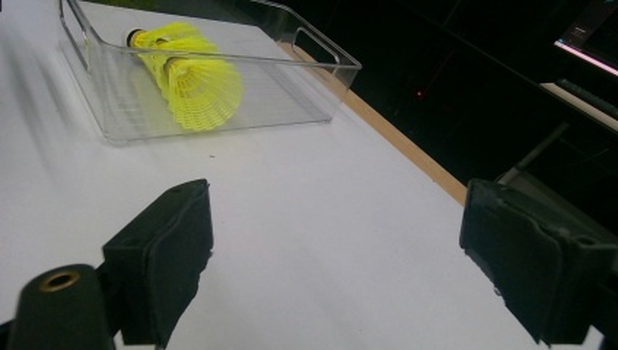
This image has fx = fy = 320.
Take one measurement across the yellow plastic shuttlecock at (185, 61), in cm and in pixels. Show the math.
Real size: about 10.4 cm
Edge pixels: (163, 26), (223, 123)
Apparent size = sqrt((223 - 163)^2 + (123 - 26)^2) = 114 px
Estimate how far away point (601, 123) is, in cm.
91.8
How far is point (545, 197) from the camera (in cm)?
138.0
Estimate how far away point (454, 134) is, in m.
1.494
